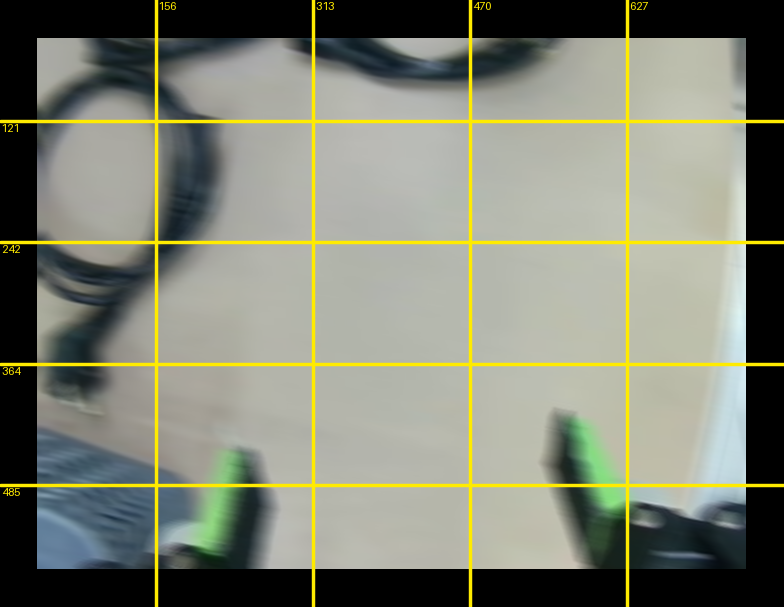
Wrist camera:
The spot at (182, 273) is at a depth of 30.7 centimeters.
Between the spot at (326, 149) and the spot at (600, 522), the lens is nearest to the spot at (600, 522).
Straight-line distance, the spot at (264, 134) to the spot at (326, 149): 4.0 centimeters.
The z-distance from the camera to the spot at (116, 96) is 31.4 centimeters.
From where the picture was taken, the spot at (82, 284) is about 29.0 centimeters away.
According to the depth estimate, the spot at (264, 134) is 31.1 centimeters from the camera.
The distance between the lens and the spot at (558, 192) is 30.8 centimeters.
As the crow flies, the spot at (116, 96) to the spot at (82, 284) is 13.0 centimeters.
